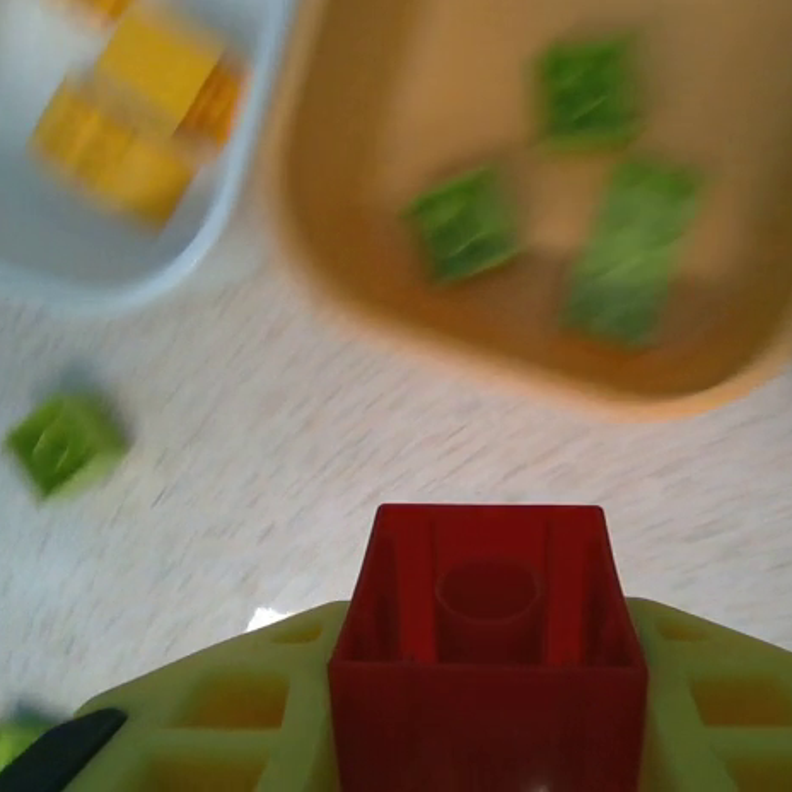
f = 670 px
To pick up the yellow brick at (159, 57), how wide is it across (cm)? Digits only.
3.8
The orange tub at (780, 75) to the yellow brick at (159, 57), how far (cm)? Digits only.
21.6
